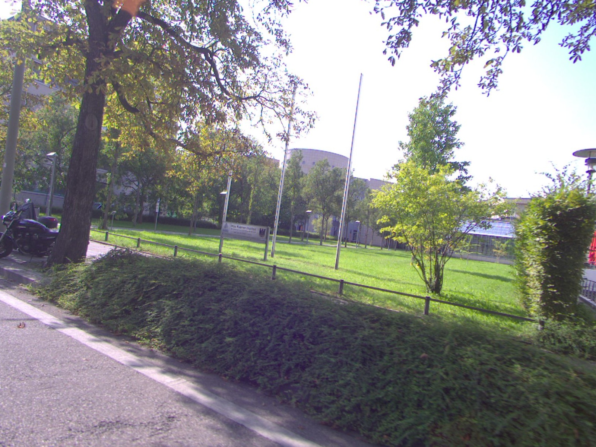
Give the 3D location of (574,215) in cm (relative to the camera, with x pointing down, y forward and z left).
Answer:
(-15, 708, -530)

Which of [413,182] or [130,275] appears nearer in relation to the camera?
[130,275]

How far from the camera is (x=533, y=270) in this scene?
8.06 metres

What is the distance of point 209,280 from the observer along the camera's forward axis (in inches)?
212

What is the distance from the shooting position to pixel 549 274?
7294 mm

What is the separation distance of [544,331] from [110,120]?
11.8 m

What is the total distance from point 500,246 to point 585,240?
4409 cm

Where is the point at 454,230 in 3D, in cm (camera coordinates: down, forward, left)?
(21, 1144, -487)

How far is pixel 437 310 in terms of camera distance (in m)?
8.59

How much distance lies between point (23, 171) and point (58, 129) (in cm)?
1085

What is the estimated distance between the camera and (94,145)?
8.12m

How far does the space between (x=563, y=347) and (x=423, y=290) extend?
4.68 metres

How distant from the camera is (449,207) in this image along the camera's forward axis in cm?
1075

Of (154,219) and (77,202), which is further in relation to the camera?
(154,219)

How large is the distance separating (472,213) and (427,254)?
70.5 inches

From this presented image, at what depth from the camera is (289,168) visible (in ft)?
114

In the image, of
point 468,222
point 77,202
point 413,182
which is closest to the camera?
point 77,202

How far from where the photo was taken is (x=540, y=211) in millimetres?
7515

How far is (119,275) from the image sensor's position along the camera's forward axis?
233 inches

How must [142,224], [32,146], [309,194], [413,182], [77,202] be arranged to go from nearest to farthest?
[77,202] → [413,182] → [32,146] → [142,224] → [309,194]

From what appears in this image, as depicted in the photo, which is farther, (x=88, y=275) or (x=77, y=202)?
(x=77, y=202)

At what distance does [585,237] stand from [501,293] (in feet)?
24.4

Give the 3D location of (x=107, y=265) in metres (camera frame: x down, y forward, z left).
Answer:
(0.72, 6.42, 3.35)
